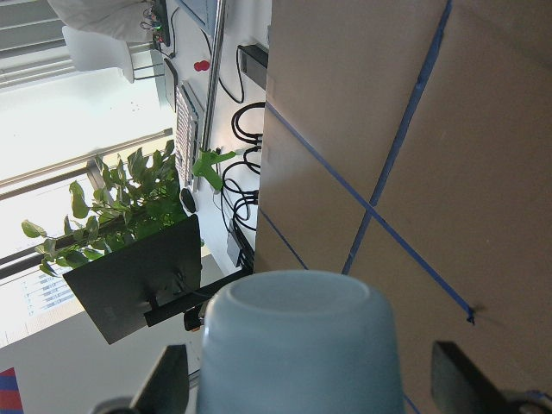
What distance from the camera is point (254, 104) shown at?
676 millimetres

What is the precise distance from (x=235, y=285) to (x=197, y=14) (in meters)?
0.772

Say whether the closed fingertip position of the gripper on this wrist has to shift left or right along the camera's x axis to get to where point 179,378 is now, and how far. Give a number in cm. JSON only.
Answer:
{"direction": "left", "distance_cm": 4.4}

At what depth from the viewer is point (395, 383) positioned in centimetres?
13.9

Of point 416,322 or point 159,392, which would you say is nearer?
point 159,392

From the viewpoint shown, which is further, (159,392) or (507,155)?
(507,155)

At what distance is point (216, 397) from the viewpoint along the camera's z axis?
121 mm

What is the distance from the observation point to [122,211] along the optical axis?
2760 millimetres

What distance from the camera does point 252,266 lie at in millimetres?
1112

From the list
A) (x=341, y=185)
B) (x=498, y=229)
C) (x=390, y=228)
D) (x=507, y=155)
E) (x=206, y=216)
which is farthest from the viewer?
(x=206, y=216)

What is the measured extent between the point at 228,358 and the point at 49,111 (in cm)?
357.2

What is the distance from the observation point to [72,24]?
1.247 metres

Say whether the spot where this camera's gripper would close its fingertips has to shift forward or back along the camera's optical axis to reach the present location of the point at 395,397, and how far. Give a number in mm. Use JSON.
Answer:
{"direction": "back", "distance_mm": 29}

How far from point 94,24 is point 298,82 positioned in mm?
1069

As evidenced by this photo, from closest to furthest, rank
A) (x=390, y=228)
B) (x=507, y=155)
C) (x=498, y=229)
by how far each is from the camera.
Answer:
(x=507, y=155) < (x=498, y=229) < (x=390, y=228)

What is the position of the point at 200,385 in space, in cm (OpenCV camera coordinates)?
(-2.6, 5.9, 13.0)

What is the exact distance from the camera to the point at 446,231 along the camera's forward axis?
39.0 centimetres

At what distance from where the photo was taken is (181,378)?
0.440 feet

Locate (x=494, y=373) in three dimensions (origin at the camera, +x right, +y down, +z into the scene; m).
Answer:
(0.220, 0.174, 0.408)

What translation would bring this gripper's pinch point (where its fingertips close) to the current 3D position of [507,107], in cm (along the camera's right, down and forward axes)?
(15.6, -13.2, 13.3)

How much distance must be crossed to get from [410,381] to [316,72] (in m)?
0.432

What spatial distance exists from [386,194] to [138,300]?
833 mm

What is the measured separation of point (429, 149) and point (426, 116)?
0.032 meters

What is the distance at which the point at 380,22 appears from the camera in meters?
0.361

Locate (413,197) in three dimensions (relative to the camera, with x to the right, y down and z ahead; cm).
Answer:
(13.7, -0.7, 41.1)

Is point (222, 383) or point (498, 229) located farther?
point (498, 229)

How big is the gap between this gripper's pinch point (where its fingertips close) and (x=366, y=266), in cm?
38.9
